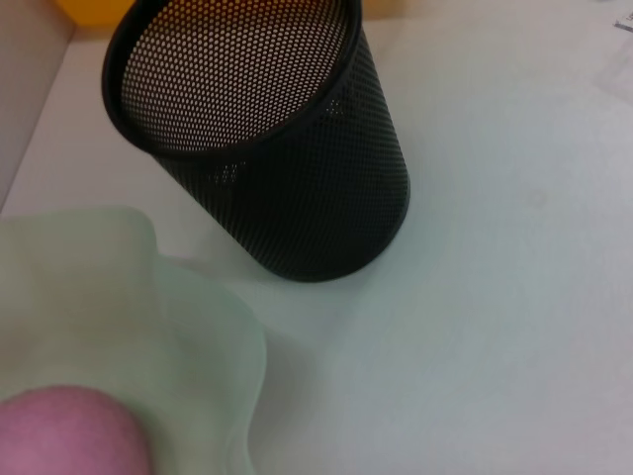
What's the camera depth reading for point (x=40, y=297), in mm? 263
Checking: how far is point (x=389, y=141) from point (x=588, y=317), in mm? 95
Is point (x=522, y=221) nearer to the point the photo was taken from than point (x=380, y=105)? (yes/no) No
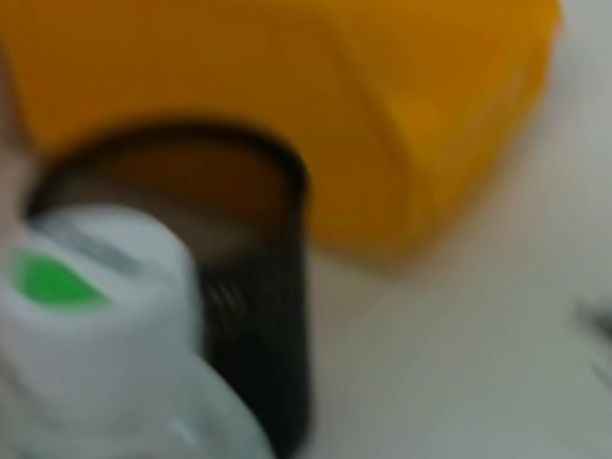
What's the camera depth reading for point (x=507, y=123), in mm? 499
Checking: how far is point (x=496, y=172) from point (x=556, y=446), in mm? 155
Is point (x=194, y=21) nearer to the point the photo was taken from than point (x=552, y=125)? (yes/no) Yes
